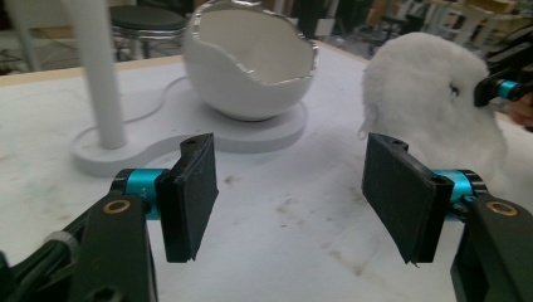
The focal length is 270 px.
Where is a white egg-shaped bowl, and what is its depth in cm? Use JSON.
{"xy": [250, 55], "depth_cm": 32.7}
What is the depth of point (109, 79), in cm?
19.2
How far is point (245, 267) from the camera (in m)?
0.174
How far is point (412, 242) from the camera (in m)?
0.075
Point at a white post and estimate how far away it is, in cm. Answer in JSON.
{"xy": [89, 13], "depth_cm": 16.5}
